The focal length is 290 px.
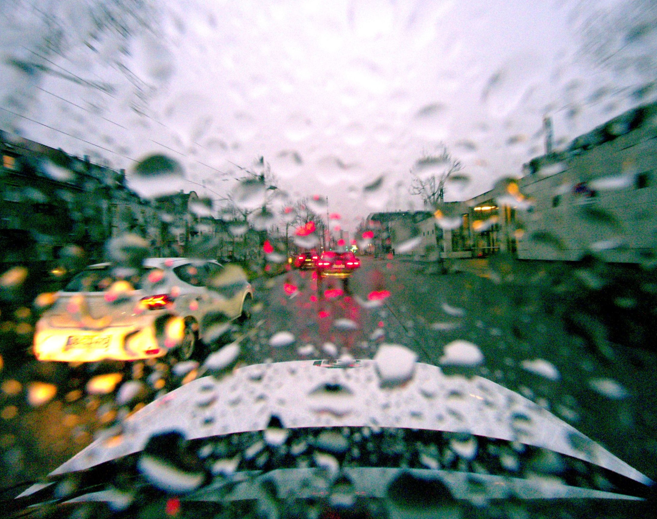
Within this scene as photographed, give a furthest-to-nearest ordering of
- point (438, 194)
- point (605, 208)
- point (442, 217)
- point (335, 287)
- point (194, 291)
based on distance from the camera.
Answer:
1. point (442, 217)
2. point (438, 194)
3. point (605, 208)
4. point (335, 287)
5. point (194, 291)

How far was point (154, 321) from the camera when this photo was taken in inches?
135

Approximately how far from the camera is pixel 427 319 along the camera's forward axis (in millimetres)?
6337

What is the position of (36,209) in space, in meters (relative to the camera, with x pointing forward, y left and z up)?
(36.39, 36.04, 6.15)

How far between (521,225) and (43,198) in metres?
52.9

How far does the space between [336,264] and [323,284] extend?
0.94 m

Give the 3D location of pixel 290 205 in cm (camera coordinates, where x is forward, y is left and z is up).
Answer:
(2986, 387, 551)

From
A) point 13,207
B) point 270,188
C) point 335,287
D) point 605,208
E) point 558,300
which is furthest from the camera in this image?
point 13,207

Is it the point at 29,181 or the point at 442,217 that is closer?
the point at 442,217

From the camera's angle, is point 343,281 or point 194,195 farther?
point 194,195

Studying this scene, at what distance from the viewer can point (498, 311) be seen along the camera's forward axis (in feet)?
20.5

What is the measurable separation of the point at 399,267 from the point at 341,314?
41.5ft

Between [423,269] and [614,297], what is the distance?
13.6m

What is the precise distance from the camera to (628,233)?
40.0 ft

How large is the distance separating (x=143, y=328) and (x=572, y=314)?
7.14 metres

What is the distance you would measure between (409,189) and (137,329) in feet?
58.2

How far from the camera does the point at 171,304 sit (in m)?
3.76

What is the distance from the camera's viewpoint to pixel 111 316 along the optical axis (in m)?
3.25

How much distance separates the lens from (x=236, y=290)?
19.8 ft

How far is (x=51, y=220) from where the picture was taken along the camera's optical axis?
3785cm

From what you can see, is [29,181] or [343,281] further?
[29,181]

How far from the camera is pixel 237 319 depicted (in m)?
5.92

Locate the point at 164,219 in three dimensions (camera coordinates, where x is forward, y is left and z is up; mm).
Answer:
(65926, 36888, 8944)
